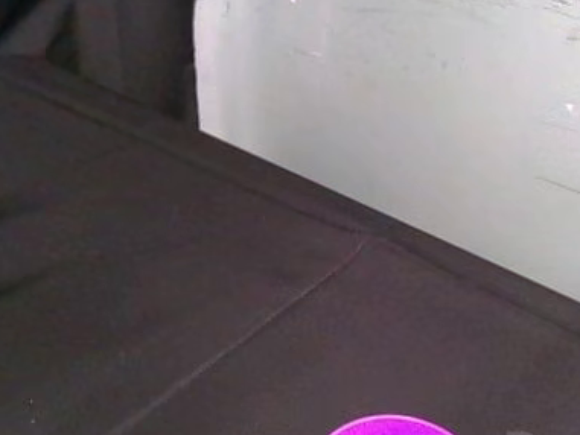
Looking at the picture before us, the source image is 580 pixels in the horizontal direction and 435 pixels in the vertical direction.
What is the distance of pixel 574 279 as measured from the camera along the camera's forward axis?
26.76 inches

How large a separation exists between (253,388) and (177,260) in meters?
0.136

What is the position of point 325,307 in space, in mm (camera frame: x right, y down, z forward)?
(24, 62, 404)

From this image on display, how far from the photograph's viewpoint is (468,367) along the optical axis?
1.172 ft

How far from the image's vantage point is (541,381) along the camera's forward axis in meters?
0.348

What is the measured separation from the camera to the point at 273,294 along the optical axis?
0.414m

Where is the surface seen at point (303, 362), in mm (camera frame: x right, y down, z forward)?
(9, 89, 361)

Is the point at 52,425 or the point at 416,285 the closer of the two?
the point at 52,425

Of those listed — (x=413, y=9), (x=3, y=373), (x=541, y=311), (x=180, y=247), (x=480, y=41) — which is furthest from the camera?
(x=413, y=9)

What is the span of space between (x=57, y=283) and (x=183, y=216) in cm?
11.4

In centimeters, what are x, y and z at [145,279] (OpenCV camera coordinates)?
(-10.0, 4.4, 42.7)

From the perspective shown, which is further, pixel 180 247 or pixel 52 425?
pixel 180 247

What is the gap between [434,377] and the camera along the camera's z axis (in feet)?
1.148

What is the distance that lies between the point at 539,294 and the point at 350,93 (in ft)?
1.550

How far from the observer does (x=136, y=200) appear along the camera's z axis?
1.692 ft

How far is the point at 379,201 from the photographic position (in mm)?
855

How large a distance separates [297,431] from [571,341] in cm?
19.5

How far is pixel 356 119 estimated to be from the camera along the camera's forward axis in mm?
830

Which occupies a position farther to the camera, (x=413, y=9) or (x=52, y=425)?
(x=413, y=9)

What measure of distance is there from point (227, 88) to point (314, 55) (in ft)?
0.677

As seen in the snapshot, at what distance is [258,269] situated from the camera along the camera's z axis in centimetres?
43.7

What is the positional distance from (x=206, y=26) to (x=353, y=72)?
0.295 m

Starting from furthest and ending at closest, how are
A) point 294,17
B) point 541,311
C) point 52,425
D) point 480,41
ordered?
point 294,17
point 480,41
point 541,311
point 52,425
